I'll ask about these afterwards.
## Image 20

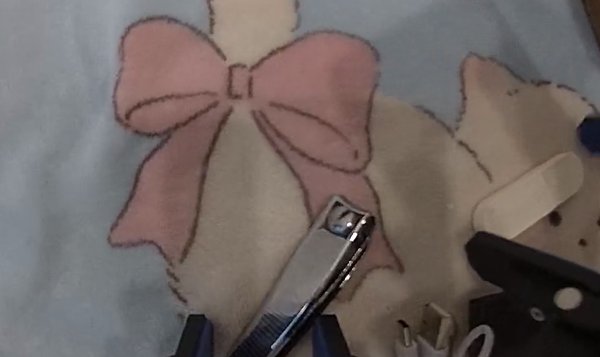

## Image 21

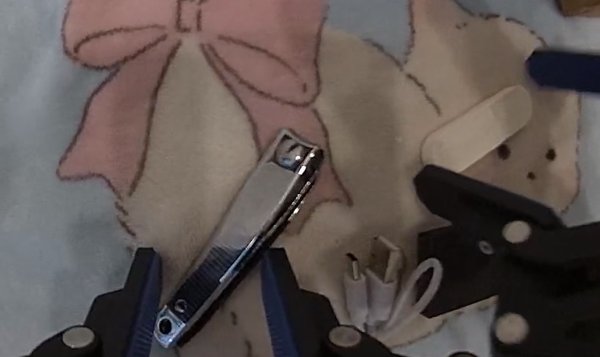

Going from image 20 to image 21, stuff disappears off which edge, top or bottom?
top
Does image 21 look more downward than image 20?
yes
